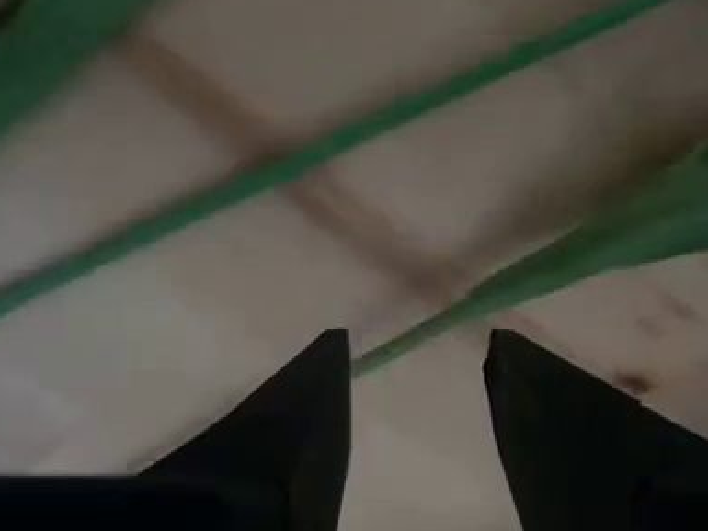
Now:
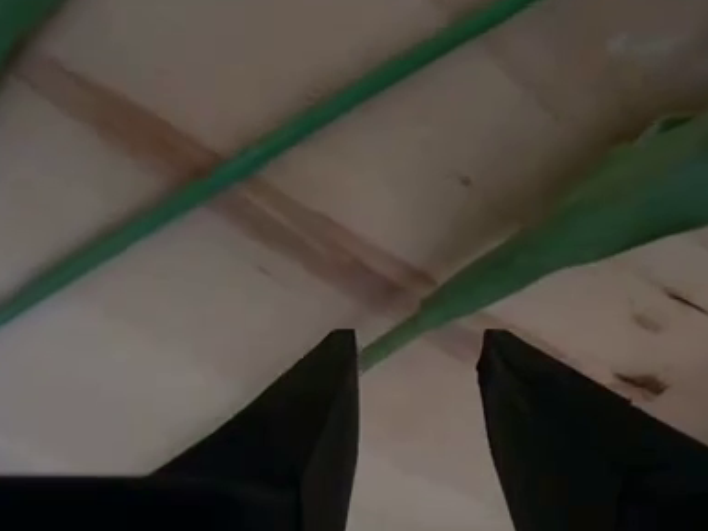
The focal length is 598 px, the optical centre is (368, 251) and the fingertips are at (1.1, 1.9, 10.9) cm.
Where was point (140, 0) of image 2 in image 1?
out of view
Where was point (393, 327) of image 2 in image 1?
[427, 318]
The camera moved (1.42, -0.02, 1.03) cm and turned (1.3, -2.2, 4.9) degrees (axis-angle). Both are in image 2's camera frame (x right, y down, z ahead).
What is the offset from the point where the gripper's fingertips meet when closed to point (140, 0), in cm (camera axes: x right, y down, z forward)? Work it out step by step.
Match in image 1: out of view, so can't triangulate
Depth: about 9.1 cm
Right of the camera = (x - centre x) * depth / focal length = (140 - 368) * 9.1 / 598 = -3.5 cm
Down from the camera = (y - centre y) * depth / focal length = (0 - 251) * 9.1 / 598 = -3.8 cm
Offset = (right, down, depth) - fingertips = (-3.5, -3.8, 9.1) - (1.1, 1.9, 10.9) = (-4.6, -5.7, -1.8) cm
Between the fingers? no
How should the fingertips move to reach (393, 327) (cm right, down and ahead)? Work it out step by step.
Match in image 1: (427, 318)
Lens distortion: small
Without the rotation = (427, 318) rotated by (-1.3, 2.2, -4.9) degrees = (457, 326)
Parallax in x = 457 - 393 = 64 px
Pixels from centre = 457 - 368 = 89 px
Depth = (focal length * move right - pixels from centre * move ahead) / parallax = (598 * 1.42 - 89 * 1.03) / 64 = (849.16 - 91.67) / 64 = 757.49 / 64 = 11.8 cm
Right of the camera = (x - centre x) * depth / focal length = (393 - 368) * 11.8 / 598 = 0.5 cm
Down from the camera = (y - centre y) * depth / focal length = (327 - 251) * 11.8 / 598 = 1.5 cm
Offset = (right, down, depth) - fingertips = (0.5, 1.5, 11.8) - (1.1, 1.9, 10.9) = (-0.6, -0.4, 0.9) cm
Between the fingers? maybe
